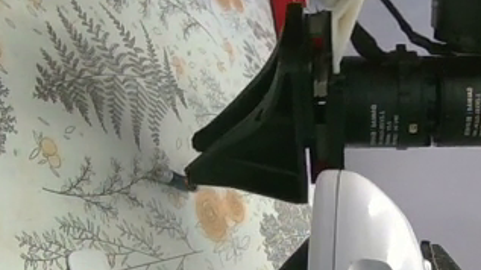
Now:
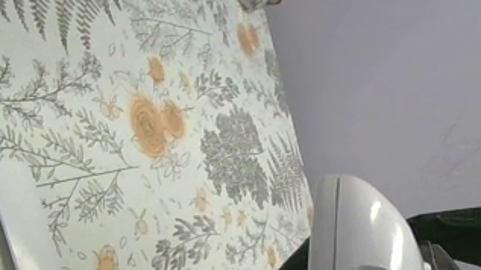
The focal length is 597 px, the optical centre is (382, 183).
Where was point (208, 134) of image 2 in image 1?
[267, 217]
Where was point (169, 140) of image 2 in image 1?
[230, 225]
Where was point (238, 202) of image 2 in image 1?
out of view
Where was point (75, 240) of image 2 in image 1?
out of view
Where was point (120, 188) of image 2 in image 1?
out of view
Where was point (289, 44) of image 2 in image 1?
hidden
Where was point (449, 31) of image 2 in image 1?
out of view
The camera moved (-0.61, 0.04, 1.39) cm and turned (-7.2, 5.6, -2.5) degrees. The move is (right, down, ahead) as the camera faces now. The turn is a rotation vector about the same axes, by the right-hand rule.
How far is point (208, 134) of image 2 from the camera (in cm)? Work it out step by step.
Match in image 1: (267, 217)
Lens distortion: small
With the camera's turn undone = (267, 217) rotated by (7.2, -5.6, 2.5) degrees = (205, 135)
Shift in x = 205 − 208 = -3 px, too small to triangulate
Depth by eye ≈ 51.4 cm
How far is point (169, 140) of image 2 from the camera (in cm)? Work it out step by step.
Match in image 1: (230, 225)
Lens distortion: small
With the camera's turn undone = (230, 225) rotated by (7.2, -5.6, 2.5) degrees = (166, 142)
Shift in x = 166 − 169 = -3 px, too small to triangulate
Depth by eye ≈ 44.2 cm
